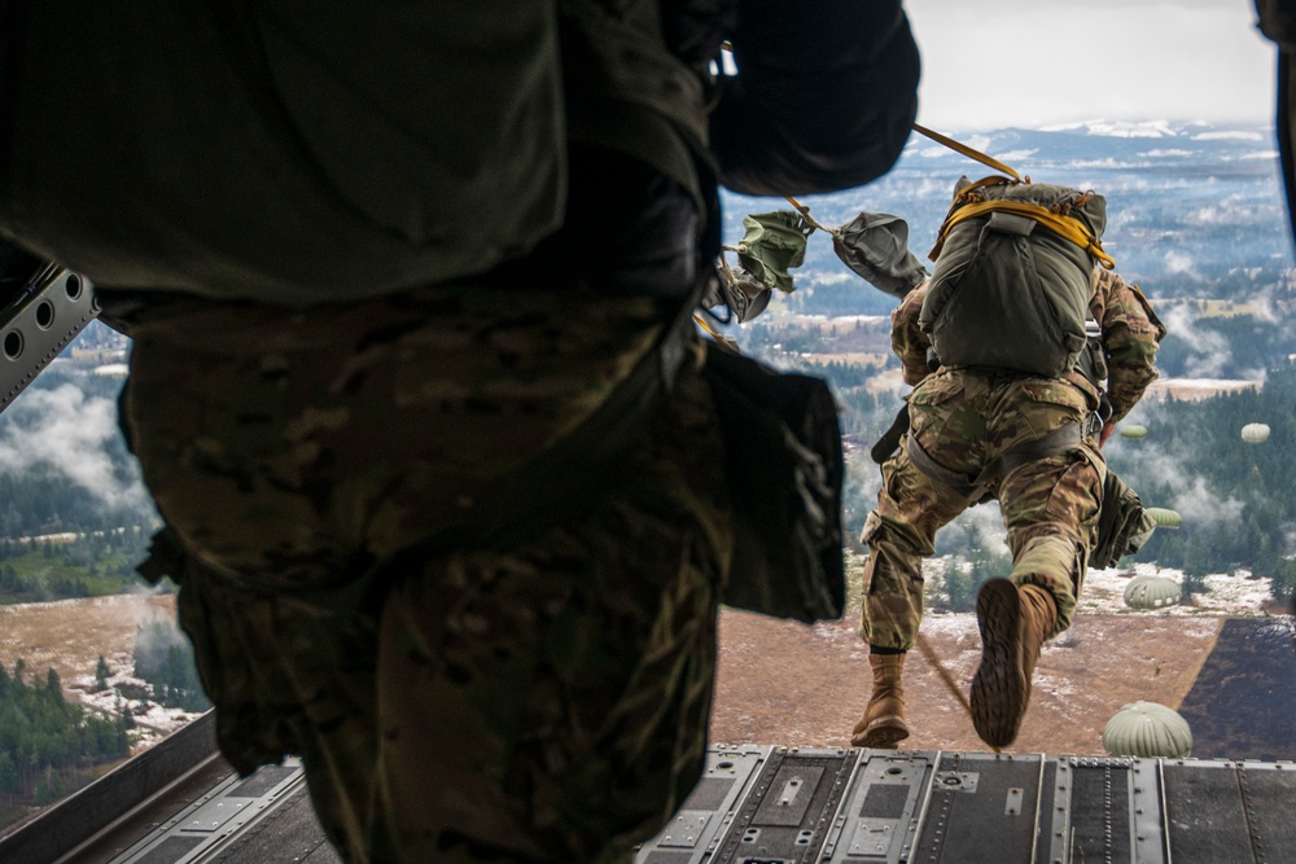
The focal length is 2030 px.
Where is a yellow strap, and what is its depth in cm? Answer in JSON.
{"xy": [1036, 214], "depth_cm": 460.5}
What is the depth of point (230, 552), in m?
2.35
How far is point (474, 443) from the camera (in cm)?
231.1
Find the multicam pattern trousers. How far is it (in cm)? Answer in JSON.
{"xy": [1021, 494], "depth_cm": 459.7}
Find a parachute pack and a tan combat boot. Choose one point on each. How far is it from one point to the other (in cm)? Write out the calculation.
Parachute pack: pixel (1015, 275), depth ≈ 452.9 cm
Tan combat boot: pixel (1007, 656), depth ≈ 405.9 cm
Offset in the image plane ≈ 80.4 cm
Depth offset = 452.9 - 405.9 = 47.0 cm
Distance = sqrt(offset in the image plane^2 + depth offset^2) = sqrt(80.4^2 + 47.0^2) = 93.1 cm
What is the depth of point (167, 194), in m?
2.24
